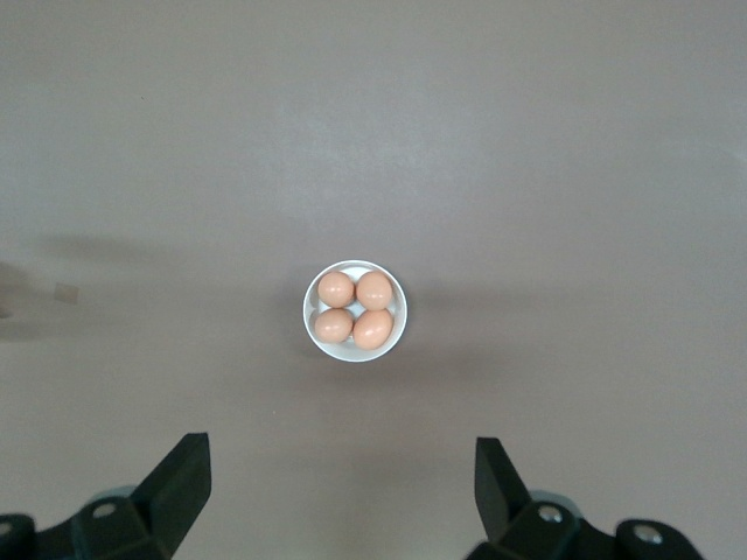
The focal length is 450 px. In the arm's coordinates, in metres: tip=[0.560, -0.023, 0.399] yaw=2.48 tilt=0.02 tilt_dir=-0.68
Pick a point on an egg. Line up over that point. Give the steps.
Egg: at (375, 286)
Where the gripper would land: (370, 299)
Gap right in the picture ≈ 0.005 m
Gap up in the picture ≈ 0.014 m
Picture right, in the arm's axes = (cos(yaw), sin(yaw)) = (cos(2.48), sin(2.48)) = (-0.789, 0.614)
Picture up, in the arm's axes = (-sin(yaw), cos(yaw)) = (-0.614, -0.789)
Move = gap right × picture right + gap up × picture up = 0.005 × (-0.789, 0.614) + 0.014 × (-0.614, -0.789) = (-0.013, -0.008) m
New position = tip + move = (0.560, -0.023) + (-0.013, -0.008) = (0.547, -0.031) m
Length of the move = √((-0.013)² + (-0.008)²) = 0.015 m
Lined up already (within 0.02 m)? 0.015 < 0.02, so yes
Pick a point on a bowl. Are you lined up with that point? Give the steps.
Bowl: at (346, 350)
Where the gripper would land: (370, 299)
Gap right in the picture ≈ -0.029 m
Gap up in the picture ≈ -0.063 m
Picture right, in the arm's axes = (cos(yaw), sin(yaw)) = (cos(2.48), sin(2.48)) = (-0.789, 0.614)
Picture up, in the arm's axes = (-sin(yaw), cos(yaw)) = (-0.614, -0.789)
Move = gap right × picture right + gap up × picture up = -0.029 × (-0.789, 0.614) + (-0.063) × (-0.614, -0.789) = (0.062, 0.032) m
New position = tip + move = (0.560, -0.023) + (0.062, 0.032) = (0.622, 0.009) m
Length of the move = √(0.062² + 0.032²) = 0.070 m
Lined up (within 0.02 m)? 0.070 ≥ 0.02, so no
